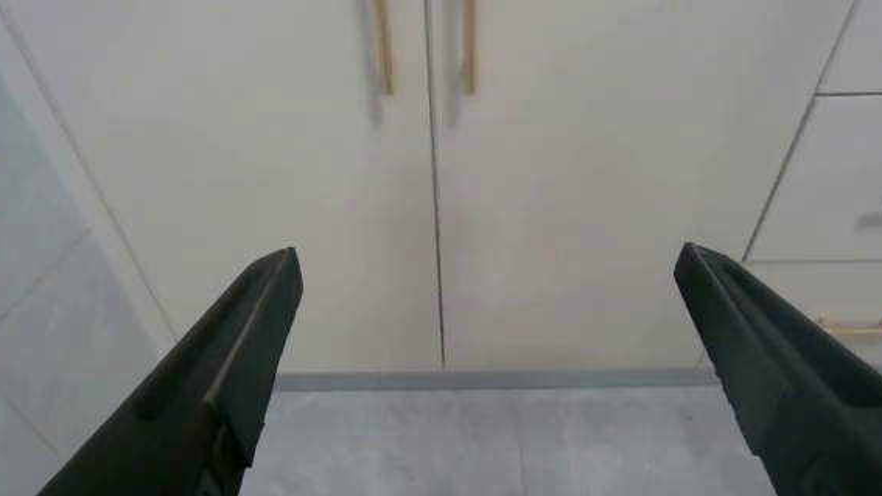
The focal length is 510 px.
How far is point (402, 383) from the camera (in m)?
0.90
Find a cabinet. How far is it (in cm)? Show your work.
Position in the image: (581, 187)
Edges: (439, 184), (772, 184)
Apparent span = 772 - 439 = 333 px
Real span: about 39.5 cm
Distance = focal length * real span / apparent span = 510 * 39.5 / 333 = 60.5 cm
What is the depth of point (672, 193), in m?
0.61
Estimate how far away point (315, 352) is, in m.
0.78
